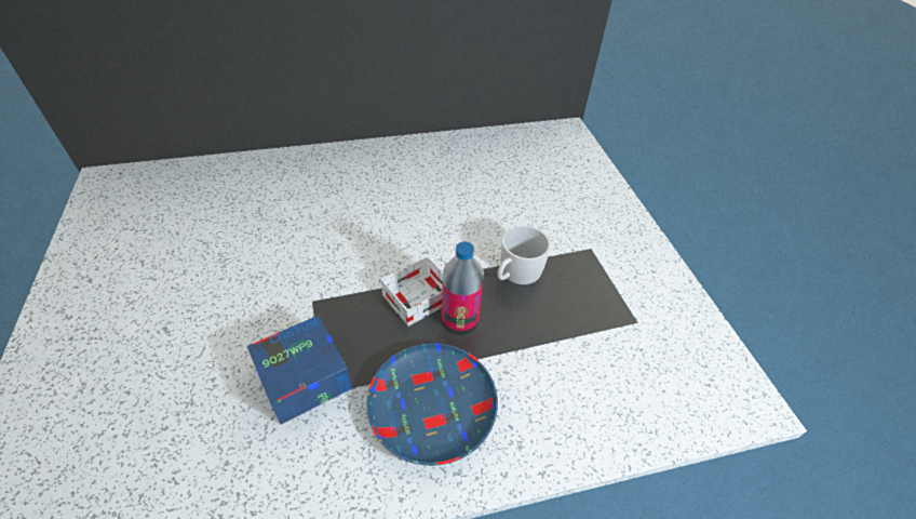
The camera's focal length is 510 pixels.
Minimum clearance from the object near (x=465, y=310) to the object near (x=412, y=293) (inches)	0.3
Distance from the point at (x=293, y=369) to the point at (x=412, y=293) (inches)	11.1
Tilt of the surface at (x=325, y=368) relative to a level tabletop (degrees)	0
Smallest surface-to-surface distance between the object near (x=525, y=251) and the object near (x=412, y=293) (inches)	3.6
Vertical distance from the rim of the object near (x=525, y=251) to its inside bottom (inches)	3.0
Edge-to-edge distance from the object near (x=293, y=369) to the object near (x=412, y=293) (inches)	5.4
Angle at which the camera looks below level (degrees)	47
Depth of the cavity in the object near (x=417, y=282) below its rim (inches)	1.8
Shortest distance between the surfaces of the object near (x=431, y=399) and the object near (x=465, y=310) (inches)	1.7
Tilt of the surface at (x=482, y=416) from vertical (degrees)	66
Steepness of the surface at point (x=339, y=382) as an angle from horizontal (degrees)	90
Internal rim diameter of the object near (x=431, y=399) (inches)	8.1
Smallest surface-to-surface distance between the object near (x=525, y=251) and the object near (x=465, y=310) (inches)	2.8
